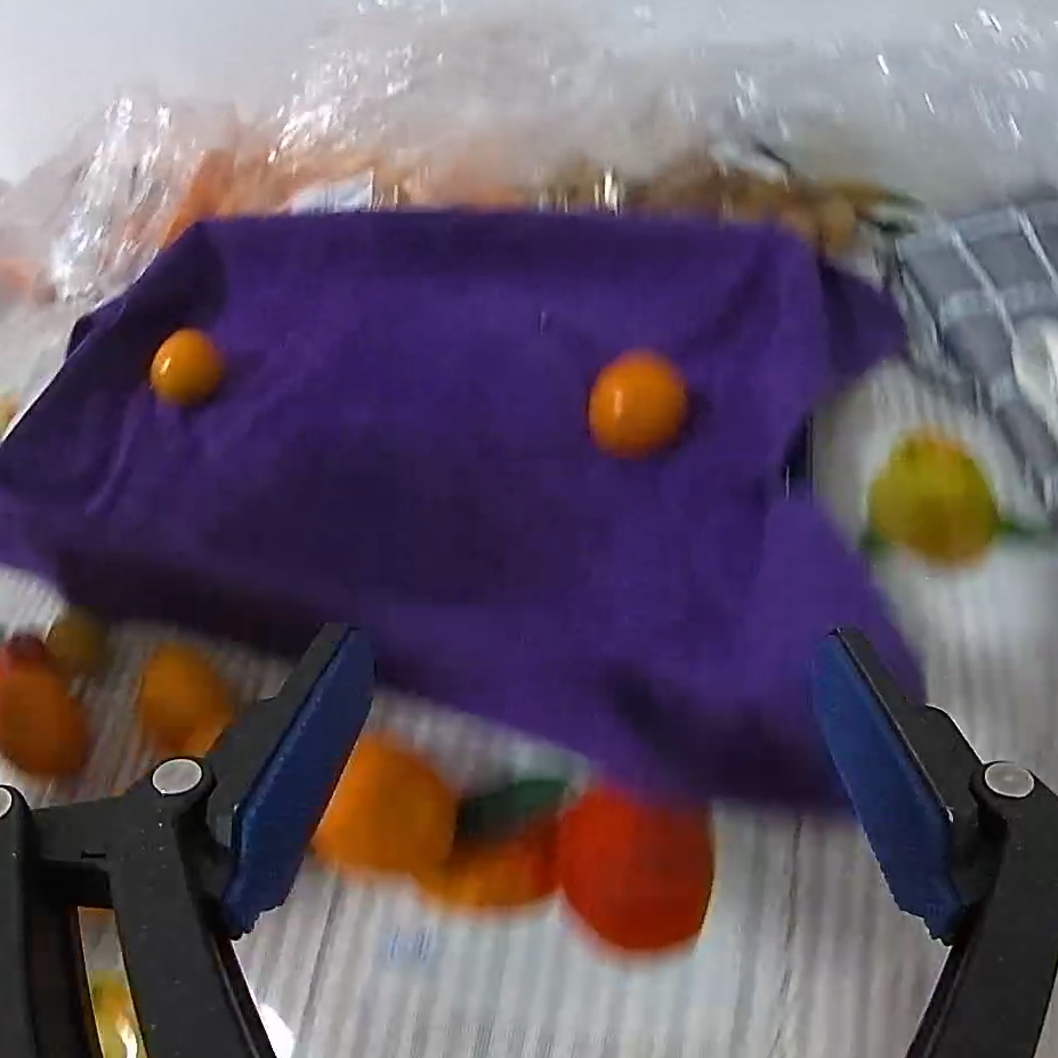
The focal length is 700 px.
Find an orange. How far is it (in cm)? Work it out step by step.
Position in the image: (638, 397)
Opposite edges: (638, 350), (638, 457)
Size in pixels = 457 − 350 = 107 px
True size ≈ 3.7 cm
Depth = focal length × true size ÷ size in pixels = 700 × 3.7 ÷ 107 = 24.2 cm
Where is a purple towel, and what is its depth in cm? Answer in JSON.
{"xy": [392, 463], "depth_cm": 25.4}
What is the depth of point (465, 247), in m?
0.32
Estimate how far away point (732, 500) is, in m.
0.23
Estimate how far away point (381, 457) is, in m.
0.26
